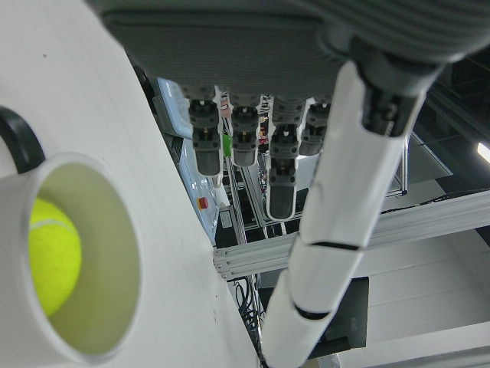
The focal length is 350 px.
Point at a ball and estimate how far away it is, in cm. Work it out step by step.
Location: (55, 249)
Endpoints: (55, 205), (55, 312)
Span in pixels = 312 - 205 = 107 px
True span ≈ 5.3 cm
Depth = focal length × true span / span in pixels = 350 × 5.3 / 107 = 17.3 cm
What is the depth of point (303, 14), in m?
0.072
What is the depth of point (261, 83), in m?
0.091
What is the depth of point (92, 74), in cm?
39.0
